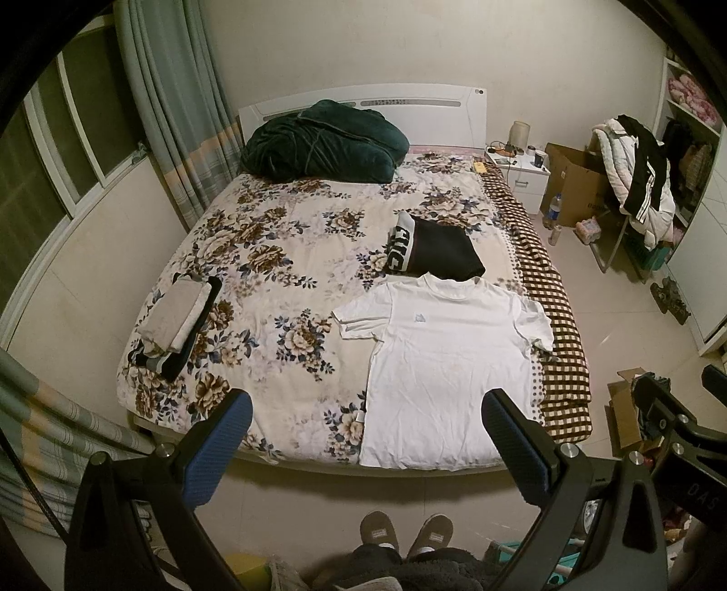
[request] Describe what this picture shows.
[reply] A robot or its operator faces a bed with a floral cover, where a white T-shirt is spread out near some folded clothes and a bunched-up dark green blanket, with black mechanical arms in the foreground.
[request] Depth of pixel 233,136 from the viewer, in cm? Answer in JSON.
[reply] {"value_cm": 159.2}
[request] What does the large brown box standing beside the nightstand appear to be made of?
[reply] It appears to be made of cardboard.
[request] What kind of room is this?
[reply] A bedroom
